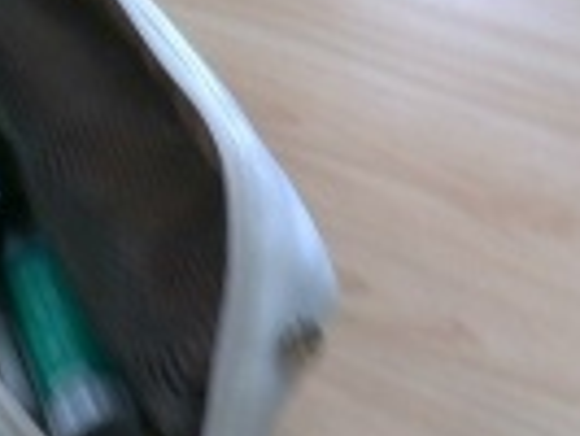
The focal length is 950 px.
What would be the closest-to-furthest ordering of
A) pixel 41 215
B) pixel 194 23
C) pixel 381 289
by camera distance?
pixel 41 215 → pixel 381 289 → pixel 194 23

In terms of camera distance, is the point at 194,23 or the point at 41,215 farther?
the point at 194,23

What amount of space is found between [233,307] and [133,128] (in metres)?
0.073

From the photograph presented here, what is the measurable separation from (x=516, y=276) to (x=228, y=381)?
0.149 metres

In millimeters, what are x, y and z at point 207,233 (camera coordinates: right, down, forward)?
(-18, 4, 207)

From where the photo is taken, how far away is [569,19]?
0.419 m

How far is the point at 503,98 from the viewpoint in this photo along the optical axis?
1.244ft

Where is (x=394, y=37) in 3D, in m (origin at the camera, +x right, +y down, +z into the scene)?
(0.043, -0.075, 0.413)

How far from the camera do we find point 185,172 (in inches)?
8.63

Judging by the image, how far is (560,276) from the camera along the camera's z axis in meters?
0.307

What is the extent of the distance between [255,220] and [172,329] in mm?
36

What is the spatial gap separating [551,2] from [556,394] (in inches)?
8.47

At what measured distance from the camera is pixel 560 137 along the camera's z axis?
0.360 metres

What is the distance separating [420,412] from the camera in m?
0.268

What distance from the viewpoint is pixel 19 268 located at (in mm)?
265

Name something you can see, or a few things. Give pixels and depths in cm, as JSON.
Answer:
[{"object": "pouch", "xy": [37, 303], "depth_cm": 25.1}]

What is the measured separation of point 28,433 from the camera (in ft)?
0.562
